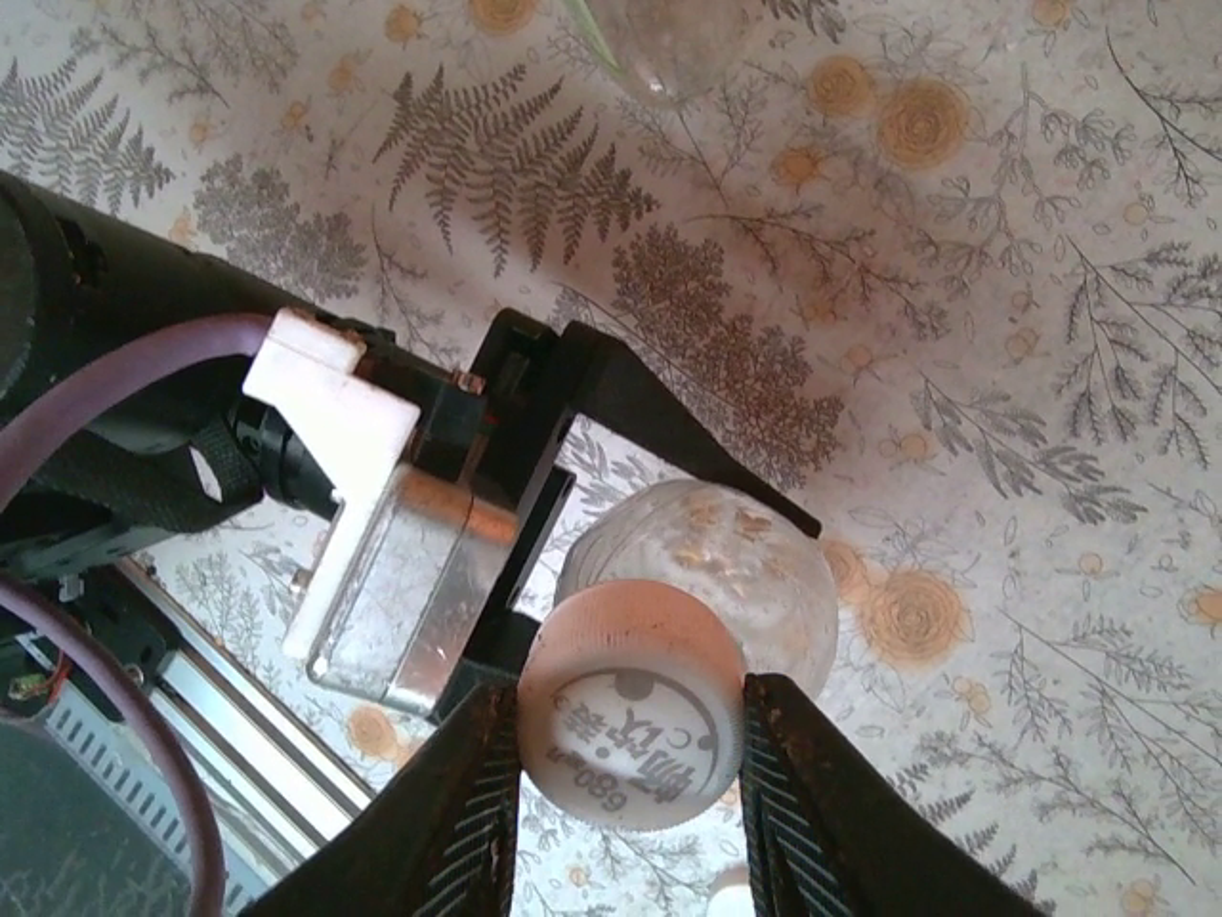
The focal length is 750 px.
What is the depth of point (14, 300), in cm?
14.2
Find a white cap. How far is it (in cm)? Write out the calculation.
Pixel: (631, 688)
Opposite edges: (627, 827), (635, 581)
Span in the image = √((635 − 627)² + (827 − 581)²) = 246 px
Real span ≈ 3.2 cm
Distance from the camera = focal length × real span / span in the image = 750 × 3.2 / 246 = 9.8 cm
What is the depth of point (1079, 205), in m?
0.313
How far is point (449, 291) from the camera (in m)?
0.388
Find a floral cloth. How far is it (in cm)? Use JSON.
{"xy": [919, 262], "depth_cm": 33.0}
